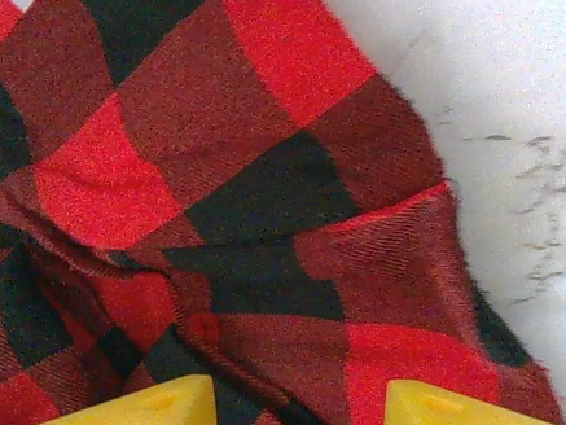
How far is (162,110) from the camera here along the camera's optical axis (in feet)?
0.421

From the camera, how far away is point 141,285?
0.503ft

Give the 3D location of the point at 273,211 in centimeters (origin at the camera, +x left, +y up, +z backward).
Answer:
(0.2, 0.0, -12.2)

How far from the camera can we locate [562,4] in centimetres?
9.4

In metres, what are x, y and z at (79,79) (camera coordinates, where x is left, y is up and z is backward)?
(0.055, 0.036, -0.138)

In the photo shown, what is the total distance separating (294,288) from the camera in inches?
5.23

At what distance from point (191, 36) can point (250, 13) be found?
16mm

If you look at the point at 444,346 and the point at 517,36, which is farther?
the point at 444,346

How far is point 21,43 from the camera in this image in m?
0.144

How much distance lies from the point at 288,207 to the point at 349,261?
0.019 metres

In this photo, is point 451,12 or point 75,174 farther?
point 75,174

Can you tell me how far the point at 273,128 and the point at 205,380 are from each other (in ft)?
0.194

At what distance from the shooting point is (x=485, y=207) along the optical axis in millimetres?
111

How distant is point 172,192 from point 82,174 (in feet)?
0.100

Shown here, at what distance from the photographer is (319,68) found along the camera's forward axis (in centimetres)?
11.4

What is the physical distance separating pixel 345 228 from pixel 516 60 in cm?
5.0

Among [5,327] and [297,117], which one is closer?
[297,117]

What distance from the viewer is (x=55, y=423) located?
2.86 inches

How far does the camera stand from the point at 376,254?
0.388 ft

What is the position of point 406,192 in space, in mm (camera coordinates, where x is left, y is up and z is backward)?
(-28, 5, -114)
